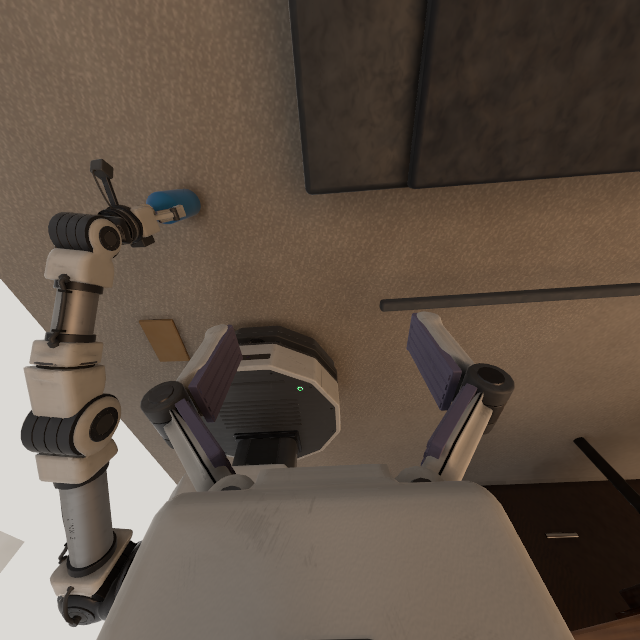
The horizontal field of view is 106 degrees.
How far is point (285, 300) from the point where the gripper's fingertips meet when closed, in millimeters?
750

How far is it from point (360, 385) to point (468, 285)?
609 millimetres

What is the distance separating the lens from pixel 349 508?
4.6 centimetres

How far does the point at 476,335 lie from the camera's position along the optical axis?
38.04 inches

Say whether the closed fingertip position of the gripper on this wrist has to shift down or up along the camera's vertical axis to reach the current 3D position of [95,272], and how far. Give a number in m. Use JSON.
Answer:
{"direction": "up", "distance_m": 0.085}

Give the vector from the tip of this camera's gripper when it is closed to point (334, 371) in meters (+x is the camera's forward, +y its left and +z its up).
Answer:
(0.784, -0.054, -0.189)

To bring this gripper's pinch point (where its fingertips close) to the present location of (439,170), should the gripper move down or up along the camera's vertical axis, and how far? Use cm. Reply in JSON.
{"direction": "up", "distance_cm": 31.2}

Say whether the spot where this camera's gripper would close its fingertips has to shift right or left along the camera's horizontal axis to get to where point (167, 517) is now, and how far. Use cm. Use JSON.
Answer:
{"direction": "left", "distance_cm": 3.1}

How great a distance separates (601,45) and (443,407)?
2.294 ft

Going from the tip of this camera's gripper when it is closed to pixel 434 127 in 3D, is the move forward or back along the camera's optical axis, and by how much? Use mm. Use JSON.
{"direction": "forward", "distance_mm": 312}

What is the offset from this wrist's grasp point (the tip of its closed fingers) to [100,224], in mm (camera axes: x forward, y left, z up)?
(243, 349, 160)

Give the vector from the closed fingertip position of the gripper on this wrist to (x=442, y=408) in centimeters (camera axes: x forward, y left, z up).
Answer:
(-3.3, -5.1, -2.9)

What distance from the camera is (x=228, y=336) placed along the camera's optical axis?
124 mm

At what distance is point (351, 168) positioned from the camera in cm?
51.6

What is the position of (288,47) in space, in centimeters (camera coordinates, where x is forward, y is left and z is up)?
(52.7, 6.9, 60.0)

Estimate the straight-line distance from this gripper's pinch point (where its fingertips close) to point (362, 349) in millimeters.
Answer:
890

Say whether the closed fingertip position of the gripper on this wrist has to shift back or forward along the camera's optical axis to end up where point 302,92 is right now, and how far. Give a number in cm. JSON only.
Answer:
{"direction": "forward", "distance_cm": 31.4}

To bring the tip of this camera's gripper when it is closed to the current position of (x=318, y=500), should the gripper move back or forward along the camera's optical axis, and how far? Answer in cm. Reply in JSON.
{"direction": "back", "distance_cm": 8.8}

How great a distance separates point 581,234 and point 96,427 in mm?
1319

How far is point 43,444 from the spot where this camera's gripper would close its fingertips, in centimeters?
50.8
